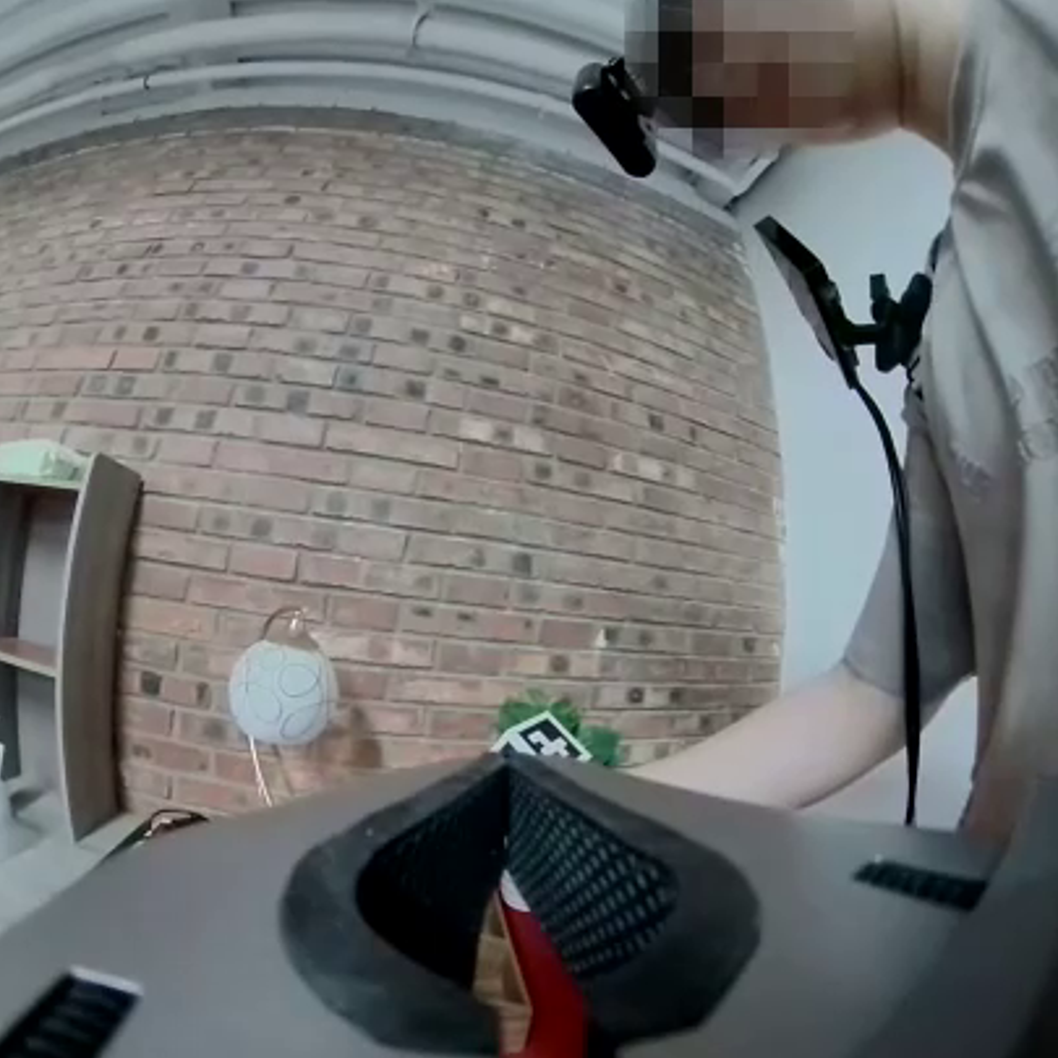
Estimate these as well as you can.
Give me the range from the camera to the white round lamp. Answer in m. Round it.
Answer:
0.39 m
